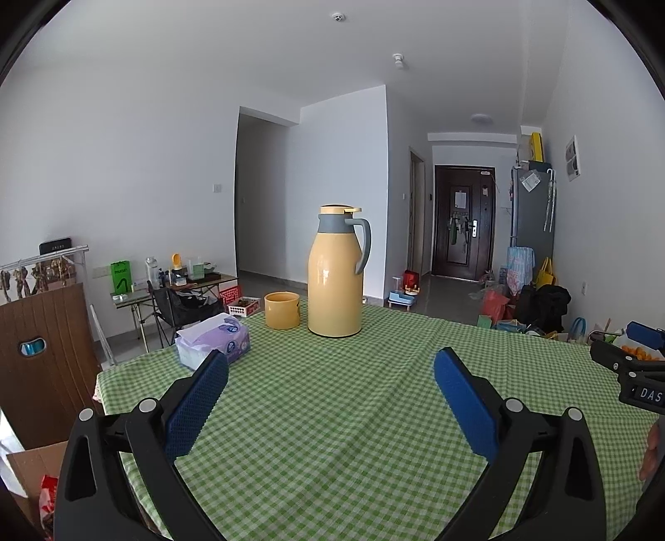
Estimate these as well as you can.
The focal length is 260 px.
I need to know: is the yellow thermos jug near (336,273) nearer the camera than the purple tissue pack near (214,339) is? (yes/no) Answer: No
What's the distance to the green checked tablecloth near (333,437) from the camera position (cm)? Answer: 29.7 cm
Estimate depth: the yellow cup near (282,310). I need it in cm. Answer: 63.0 cm
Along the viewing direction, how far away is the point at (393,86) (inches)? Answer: 92.9 in
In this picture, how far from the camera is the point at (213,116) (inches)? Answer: 85.0 in
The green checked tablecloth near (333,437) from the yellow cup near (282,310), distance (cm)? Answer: 37.9 cm
